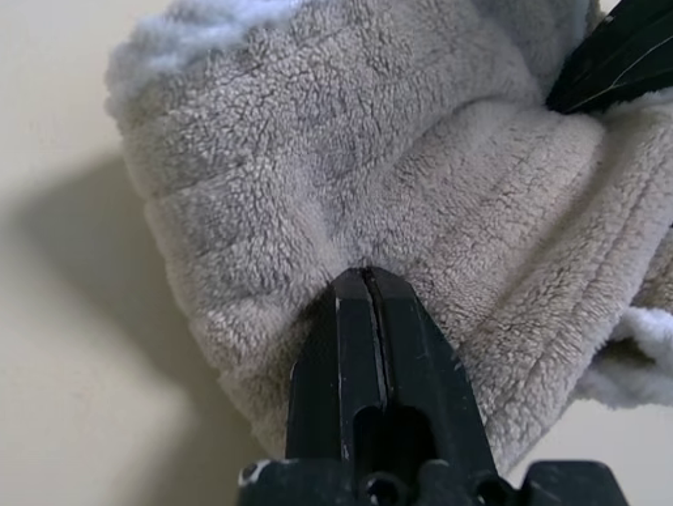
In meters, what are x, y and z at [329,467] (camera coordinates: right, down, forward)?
(-0.001, 0.026, 0.062)

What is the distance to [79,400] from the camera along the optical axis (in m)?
0.102

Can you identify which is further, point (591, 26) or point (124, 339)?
point (591, 26)

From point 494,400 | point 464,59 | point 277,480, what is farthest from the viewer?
point 464,59

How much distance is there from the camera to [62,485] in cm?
9.6

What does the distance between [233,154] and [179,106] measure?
0.044 ft

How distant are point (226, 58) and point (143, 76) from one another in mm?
16

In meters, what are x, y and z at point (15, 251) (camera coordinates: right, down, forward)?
(-0.071, 0.000, 0.114)

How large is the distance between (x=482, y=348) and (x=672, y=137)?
82 millimetres

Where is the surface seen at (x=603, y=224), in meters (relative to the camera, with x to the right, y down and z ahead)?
(0.063, -0.007, 0.123)

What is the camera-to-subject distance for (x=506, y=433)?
97 millimetres

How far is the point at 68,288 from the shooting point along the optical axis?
112 millimetres

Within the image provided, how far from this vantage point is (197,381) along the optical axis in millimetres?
110

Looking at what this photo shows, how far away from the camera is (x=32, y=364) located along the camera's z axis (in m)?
0.104

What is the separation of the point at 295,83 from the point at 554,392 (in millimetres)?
81

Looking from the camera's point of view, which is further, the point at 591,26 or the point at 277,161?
the point at 591,26

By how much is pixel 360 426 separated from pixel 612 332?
0.070 meters

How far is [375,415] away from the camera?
0.253 feet

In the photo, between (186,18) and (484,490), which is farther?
(186,18)

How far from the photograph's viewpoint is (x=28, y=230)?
11.7cm

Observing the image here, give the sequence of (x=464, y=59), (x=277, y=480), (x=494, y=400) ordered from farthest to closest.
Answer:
(x=464, y=59) > (x=494, y=400) > (x=277, y=480)

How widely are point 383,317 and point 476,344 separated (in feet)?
0.083

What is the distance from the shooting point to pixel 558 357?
10.4 centimetres
